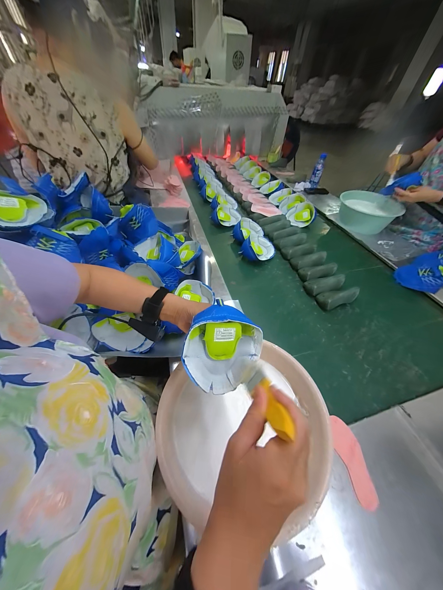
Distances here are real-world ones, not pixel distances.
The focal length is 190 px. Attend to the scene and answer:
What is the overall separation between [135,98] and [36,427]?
2207 millimetres

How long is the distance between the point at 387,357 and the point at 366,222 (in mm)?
764

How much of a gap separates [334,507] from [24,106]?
1.46 metres

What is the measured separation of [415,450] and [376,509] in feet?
0.54

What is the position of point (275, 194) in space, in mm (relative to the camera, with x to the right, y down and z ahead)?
(379, -704, 1336)

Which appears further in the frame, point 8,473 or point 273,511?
point 273,511

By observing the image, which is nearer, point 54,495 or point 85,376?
point 54,495

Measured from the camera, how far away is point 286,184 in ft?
5.17

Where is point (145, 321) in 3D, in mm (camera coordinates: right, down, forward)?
(-153, 53, 383)

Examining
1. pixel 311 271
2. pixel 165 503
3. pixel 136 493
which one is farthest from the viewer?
pixel 311 271

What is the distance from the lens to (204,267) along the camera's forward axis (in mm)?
679

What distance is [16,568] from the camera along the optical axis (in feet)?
0.38

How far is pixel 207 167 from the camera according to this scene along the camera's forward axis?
5.402 feet

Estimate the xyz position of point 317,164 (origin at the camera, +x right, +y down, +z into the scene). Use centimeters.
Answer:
(71.3, -96.6, 141.2)

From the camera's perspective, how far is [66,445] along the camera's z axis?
0.17 metres

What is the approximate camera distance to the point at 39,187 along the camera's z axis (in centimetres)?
57.1

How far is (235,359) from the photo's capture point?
333mm

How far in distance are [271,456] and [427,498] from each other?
1.642 feet

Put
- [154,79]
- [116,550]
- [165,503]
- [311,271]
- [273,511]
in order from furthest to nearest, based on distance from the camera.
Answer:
[154,79] > [311,271] > [165,503] > [116,550] > [273,511]

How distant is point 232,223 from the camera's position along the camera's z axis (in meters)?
1.07

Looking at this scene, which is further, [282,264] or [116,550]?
[282,264]

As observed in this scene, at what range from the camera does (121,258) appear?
565mm

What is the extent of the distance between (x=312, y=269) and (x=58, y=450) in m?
0.86
